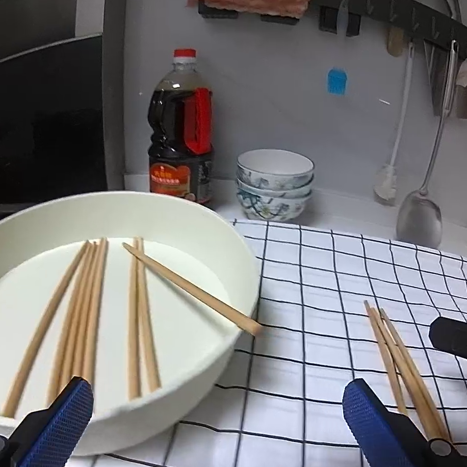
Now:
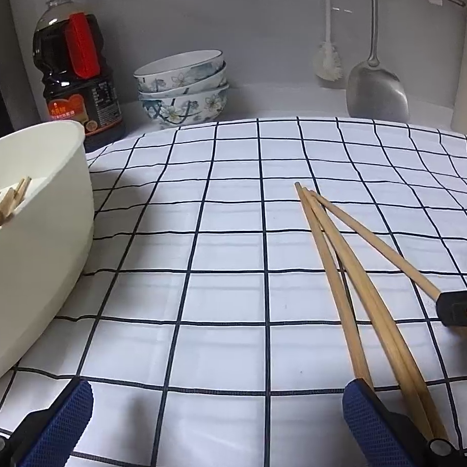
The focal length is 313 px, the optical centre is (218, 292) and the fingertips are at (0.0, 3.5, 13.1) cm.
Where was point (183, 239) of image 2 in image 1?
[291, 335]
